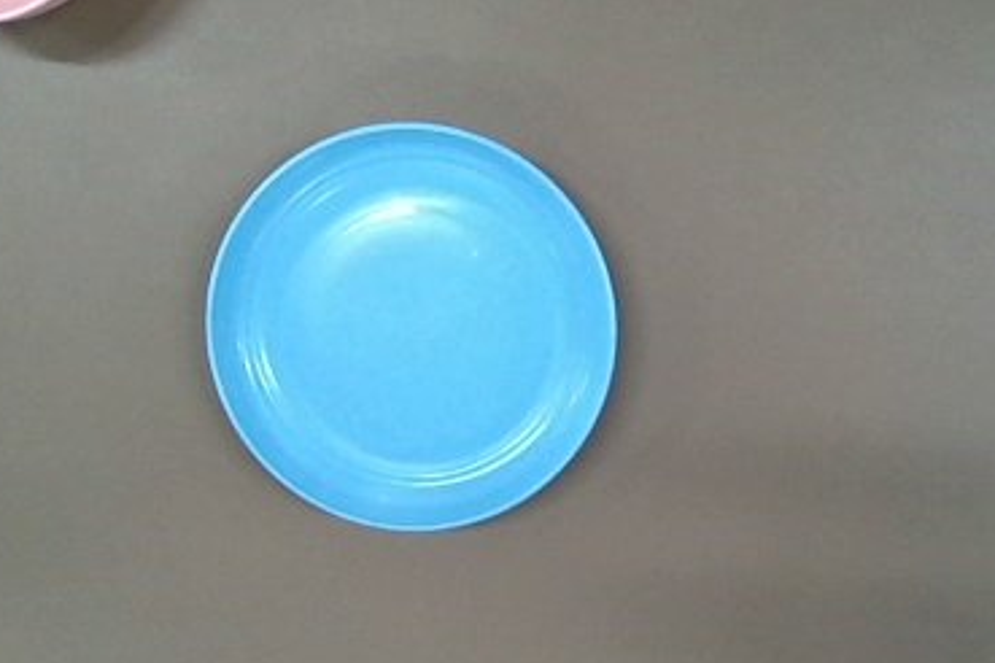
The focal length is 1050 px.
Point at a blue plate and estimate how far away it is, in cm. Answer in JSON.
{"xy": [408, 289], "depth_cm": 52.1}
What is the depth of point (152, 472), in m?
0.545
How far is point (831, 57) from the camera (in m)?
0.501
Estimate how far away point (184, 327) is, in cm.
53.1
